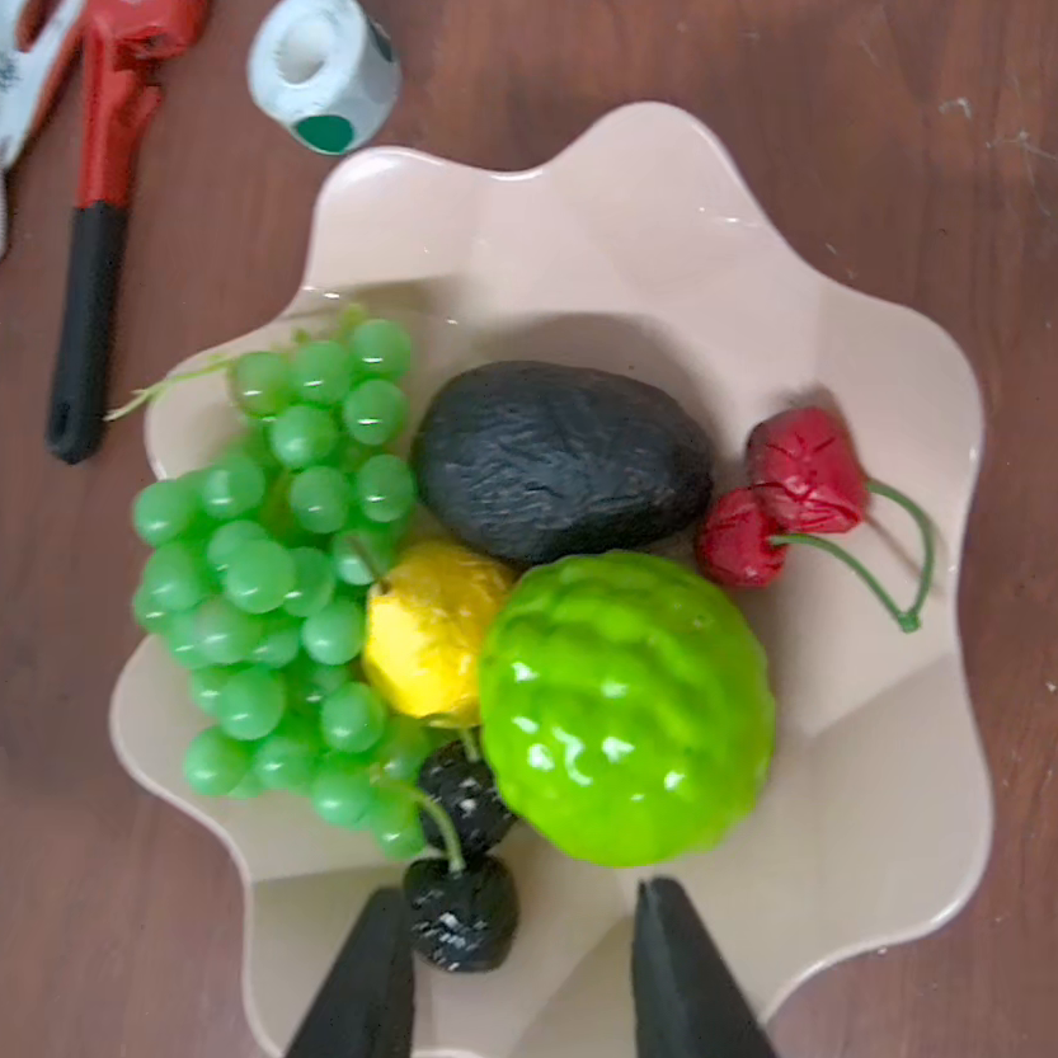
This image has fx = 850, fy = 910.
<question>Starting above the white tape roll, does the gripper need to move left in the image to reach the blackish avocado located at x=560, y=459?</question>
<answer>no</answer>
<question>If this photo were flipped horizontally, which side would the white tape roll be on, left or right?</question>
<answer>right</answer>
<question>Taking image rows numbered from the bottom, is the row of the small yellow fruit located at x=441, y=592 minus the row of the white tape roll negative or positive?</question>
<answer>negative</answer>
